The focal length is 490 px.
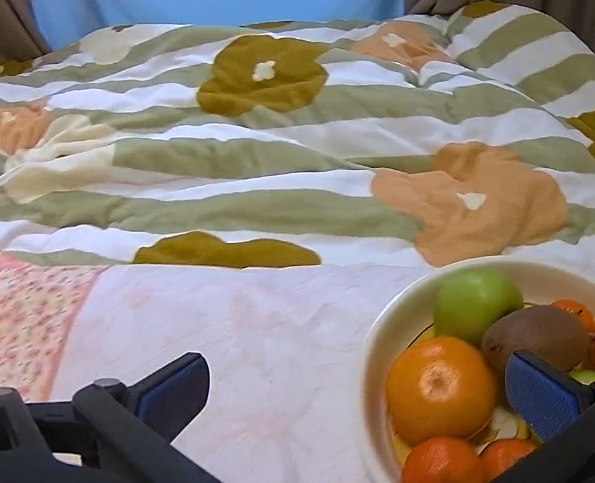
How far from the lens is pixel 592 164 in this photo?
674 mm

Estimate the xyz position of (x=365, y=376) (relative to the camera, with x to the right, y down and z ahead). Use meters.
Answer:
(0.036, 0.072, 0.255)

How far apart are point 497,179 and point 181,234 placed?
461mm

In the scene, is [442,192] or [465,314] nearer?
[465,314]

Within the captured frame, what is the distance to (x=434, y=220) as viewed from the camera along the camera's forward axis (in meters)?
0.638

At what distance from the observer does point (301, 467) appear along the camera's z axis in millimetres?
253

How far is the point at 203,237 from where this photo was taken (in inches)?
26.13

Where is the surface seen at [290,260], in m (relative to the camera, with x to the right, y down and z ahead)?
(-0.009, 0.024, 0.608)

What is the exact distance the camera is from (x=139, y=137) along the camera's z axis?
0.810 metres

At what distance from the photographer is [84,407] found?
0.293ft

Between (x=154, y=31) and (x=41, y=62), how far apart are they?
43.6 centimetres

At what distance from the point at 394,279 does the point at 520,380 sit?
23.1cm

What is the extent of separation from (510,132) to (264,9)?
909mm

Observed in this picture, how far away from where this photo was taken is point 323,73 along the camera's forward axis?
83.7cm

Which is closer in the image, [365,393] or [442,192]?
[365,393]

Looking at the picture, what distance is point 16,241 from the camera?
0.720 m

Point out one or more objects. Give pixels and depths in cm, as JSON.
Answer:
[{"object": "floral green-striped quilt", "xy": [260, 159], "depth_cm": 75.8}]

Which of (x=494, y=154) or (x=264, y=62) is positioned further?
(x=264, y=62)
